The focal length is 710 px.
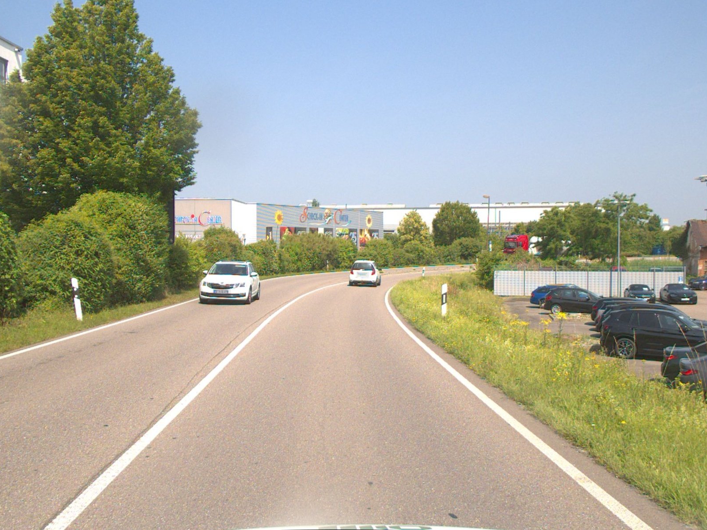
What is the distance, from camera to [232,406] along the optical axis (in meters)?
7.62

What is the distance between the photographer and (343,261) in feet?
238

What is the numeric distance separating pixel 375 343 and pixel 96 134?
15.7m

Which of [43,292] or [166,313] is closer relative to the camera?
[43,292]

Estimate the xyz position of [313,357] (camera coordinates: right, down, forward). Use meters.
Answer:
(-0.66, 1.45, 11.80)

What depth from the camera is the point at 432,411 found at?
7.53 m

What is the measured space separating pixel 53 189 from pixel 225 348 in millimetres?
14659

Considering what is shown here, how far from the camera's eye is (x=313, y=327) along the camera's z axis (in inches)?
675

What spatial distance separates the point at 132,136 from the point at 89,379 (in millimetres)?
17219

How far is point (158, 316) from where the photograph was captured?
19337 mm

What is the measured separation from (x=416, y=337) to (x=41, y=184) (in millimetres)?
15241

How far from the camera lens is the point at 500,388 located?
901 centimetres

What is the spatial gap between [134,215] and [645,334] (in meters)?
17.9

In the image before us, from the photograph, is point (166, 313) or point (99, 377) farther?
point (166, 313)

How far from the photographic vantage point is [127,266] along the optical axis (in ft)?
71.5

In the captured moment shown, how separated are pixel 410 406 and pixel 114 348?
261 inches

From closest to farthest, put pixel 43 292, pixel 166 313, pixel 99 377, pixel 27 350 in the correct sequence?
pixel 99 377 → pixel 27 350 → pixel 43 292 → pixel 166 313

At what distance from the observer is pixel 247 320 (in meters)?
18.6

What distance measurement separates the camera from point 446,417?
7311mm

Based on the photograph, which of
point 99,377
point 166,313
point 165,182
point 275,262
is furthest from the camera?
point 275,262

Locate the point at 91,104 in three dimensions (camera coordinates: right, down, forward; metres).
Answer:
(-8.76, -5.09, 23.59)

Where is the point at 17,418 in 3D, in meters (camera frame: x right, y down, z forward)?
(-3.29, 1.43, 6.92)
